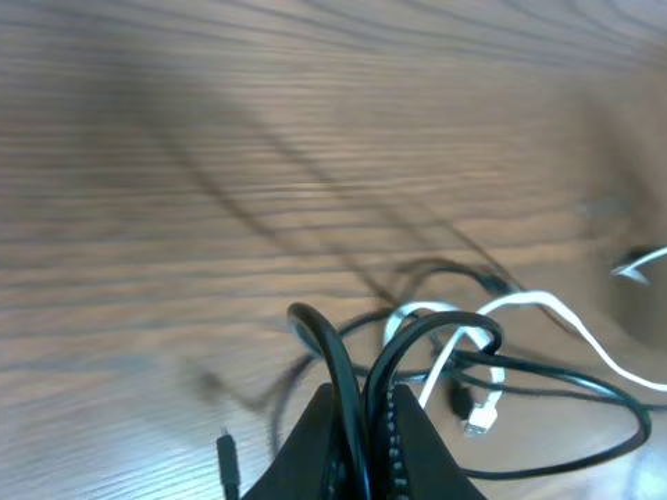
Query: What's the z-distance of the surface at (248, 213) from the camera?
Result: Estimated at 28.1 cm.
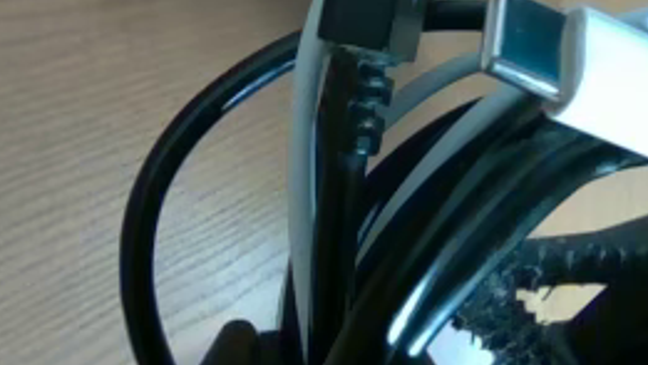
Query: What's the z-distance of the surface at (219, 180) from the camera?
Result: Estimated at 33.8 cm.
